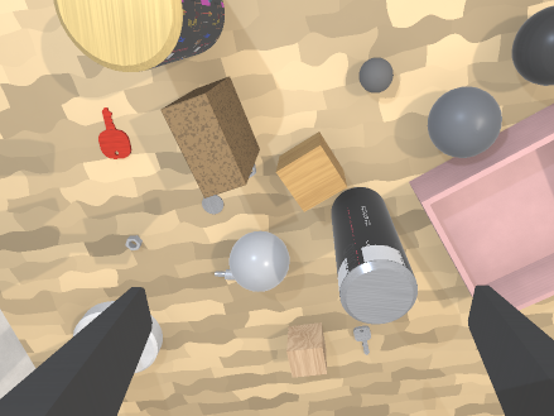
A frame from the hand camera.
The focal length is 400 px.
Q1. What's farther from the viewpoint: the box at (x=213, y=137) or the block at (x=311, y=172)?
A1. the block

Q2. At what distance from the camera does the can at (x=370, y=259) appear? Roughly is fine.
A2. 257 mm

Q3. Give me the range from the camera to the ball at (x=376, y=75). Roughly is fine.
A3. 303 mm

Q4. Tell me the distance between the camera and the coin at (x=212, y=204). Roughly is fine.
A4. 390 mm

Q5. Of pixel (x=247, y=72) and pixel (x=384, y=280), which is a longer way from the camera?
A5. pixel (x=247, y=72)

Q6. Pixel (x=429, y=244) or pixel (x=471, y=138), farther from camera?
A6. pixel (x=429, y=244)

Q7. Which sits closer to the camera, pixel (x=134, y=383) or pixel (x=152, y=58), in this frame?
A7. pixel (x=152, y=58)

